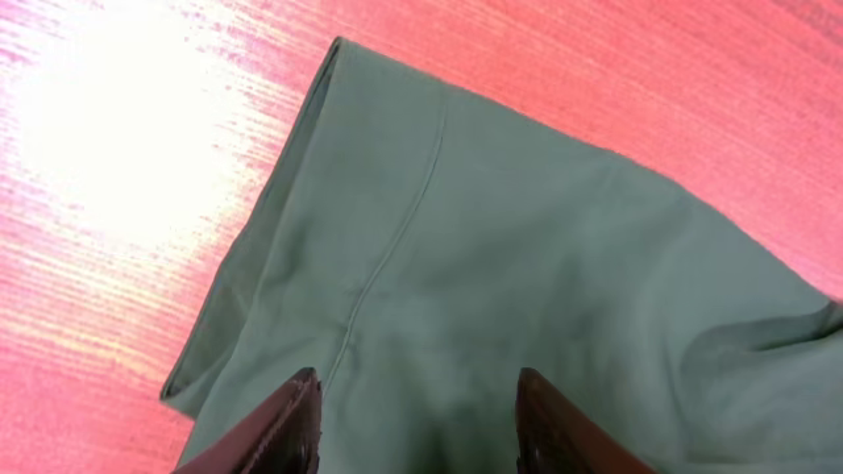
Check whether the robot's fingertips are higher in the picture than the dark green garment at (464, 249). no
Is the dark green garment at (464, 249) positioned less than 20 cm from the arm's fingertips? yes
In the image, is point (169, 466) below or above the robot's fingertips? below
